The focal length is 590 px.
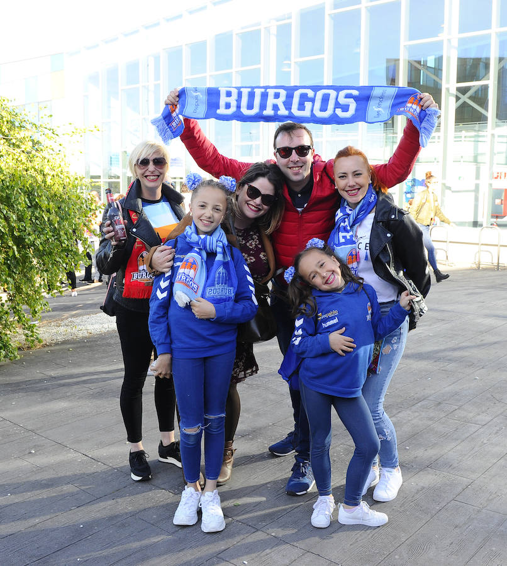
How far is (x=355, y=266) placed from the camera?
126 inches

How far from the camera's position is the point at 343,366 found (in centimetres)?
305

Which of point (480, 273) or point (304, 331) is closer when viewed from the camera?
point (304, 331)

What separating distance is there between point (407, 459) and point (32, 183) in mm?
4548

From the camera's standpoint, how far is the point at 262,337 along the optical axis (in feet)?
11.4

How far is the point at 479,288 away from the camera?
35.1 feet

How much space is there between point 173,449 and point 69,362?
2.85m

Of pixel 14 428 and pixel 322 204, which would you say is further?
pixel 14 428

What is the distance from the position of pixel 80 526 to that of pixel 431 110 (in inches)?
116

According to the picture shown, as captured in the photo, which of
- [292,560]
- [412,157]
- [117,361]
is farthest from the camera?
[117,361]

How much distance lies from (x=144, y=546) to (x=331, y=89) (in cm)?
284

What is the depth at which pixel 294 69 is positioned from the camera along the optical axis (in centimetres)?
1908

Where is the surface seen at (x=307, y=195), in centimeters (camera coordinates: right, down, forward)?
(32, -51, 343)

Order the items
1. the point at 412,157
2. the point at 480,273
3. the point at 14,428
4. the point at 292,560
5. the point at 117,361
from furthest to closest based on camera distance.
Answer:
the point at 480,273 > the point at 117,361 > the point at 14,428 > the point at 412,157 > the point at 292,560

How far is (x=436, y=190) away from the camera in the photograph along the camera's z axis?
15.9 metres

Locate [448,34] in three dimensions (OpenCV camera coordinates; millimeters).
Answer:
(5182, -6605, 15727)

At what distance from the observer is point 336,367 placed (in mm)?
3059

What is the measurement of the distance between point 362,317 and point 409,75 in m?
15.1

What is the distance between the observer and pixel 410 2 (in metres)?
16.3

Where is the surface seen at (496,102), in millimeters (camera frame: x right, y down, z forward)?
(6207, -4601, 15086)

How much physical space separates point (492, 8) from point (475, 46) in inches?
36.7

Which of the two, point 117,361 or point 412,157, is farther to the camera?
point 117,361

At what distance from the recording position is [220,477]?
3.62m
